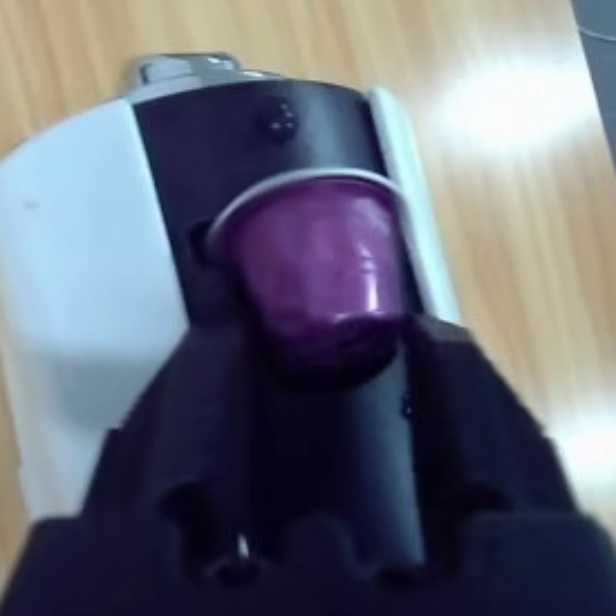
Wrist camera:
> Range to the small purple coffee capsule?
About 115 millimeters.
> Would you mind estimating how wide the small purple coffee capsule is?
About 29 millimeters.
